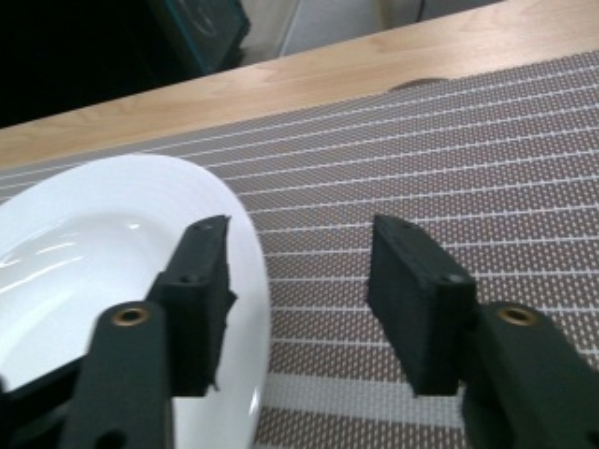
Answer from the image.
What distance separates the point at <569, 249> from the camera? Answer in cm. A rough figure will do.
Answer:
The depth is 14 cm.
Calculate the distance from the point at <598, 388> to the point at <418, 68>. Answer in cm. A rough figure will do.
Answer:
They're about 20 cm apart.
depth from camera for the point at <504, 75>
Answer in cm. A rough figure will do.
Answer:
About 20 cm.
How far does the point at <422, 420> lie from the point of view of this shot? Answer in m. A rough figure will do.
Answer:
Estimated at 0.12 m.
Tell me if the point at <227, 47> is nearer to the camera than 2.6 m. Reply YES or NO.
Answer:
YES.
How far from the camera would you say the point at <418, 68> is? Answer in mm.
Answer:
The camera is 226 mm from the point at <418, 68>.
